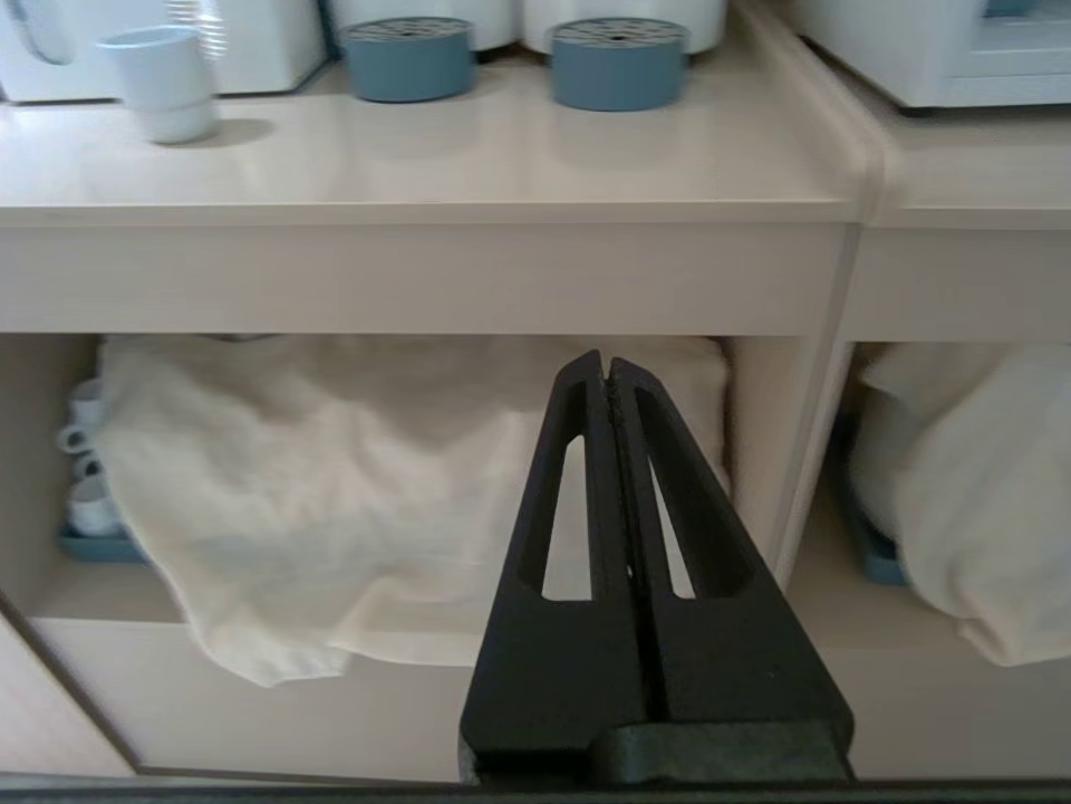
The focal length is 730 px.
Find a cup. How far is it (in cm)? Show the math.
Position in the image: (163, 70)
Endpoints: (121, 98), (209, 69)
Size in pixels = √((209 - 121)² + (98 - 69)²) = 93 px
Real size ≈ 6.9 cm
Distance from the camera = focal length × real size / size in pixels = 730 × 6.9 / 93 = 54.2 cm
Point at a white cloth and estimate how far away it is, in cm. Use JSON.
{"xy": [316, 459], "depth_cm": 77.2}
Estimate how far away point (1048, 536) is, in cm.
72.9
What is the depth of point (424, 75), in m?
0.639
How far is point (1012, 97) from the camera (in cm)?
54.5
